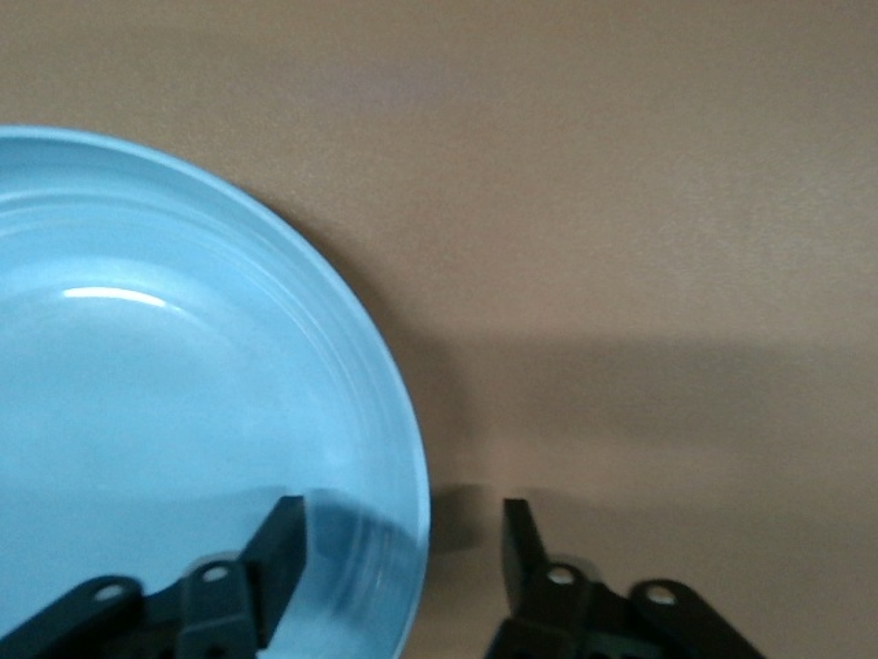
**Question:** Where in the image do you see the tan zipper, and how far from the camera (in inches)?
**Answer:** not in the image

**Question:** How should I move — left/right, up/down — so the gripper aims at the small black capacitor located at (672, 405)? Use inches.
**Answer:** not in view

